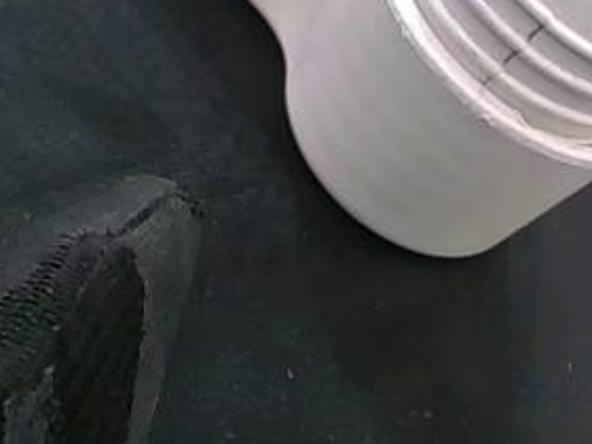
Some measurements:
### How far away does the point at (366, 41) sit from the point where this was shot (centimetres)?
Approximately 14.1 cm.

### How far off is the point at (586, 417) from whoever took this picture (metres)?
That's 0.175 m.

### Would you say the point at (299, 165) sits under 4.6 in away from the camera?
no

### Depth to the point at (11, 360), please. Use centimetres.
6.8 cm.

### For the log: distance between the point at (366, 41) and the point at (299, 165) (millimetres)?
I'd say 36 mm.

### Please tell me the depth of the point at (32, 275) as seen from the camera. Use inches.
The camera is 3.0 in from the point at (32, 275).

